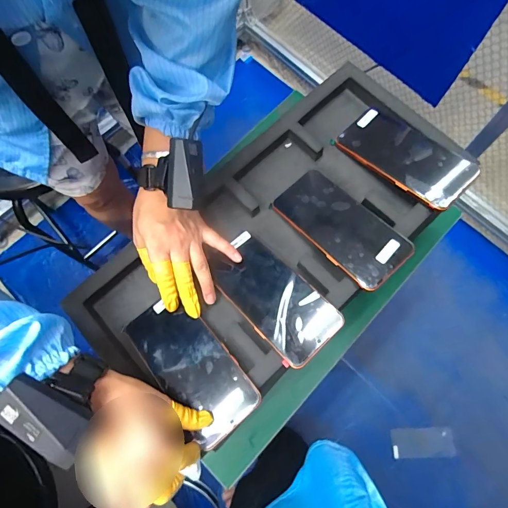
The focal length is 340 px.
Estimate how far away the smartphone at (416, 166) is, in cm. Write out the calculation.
Opposite edges: (354, 121), (464, 192)
True span across the view ≈ 16.3 cm
Span in pixels = √((464 - 354)² + (192 - 121)²) = 131 px
Distance = focal length · true span / span in pixels = 340 · 16.3 / 131 = 42.3 cm
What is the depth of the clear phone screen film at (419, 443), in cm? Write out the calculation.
Opposite edges: (391, 444), (454, 441)
True span across the view ≈ 17.1 cm
Span in pixels = √((454 - 391)² + (444 - 441)²) = 63 px
Distance = focal length · true span / span in pixels = 340 · 17.1 / 63 = 92.3 cm
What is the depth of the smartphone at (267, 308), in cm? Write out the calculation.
Opposite edges: (208, 249), (314, 354)
True span across the view ≈ 16.9 cm
Span in pixels = √((314 - 208)² + (354 - 249)²) = 149 px
Distance = focal length · true span / span in pixels = 340 · 16.9 / 149 = 38.6 cm
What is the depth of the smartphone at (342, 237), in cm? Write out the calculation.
Opposite edges: (292, 184), (393, 272)
True span across the view ≈ 16.0 cm
Span in pixels = √((393 - 292)² + (272 - 184)²) = 134 px
Distance = focal length · true span / span in pixels = 340 · 16.0 / 134 = 40.6 cm
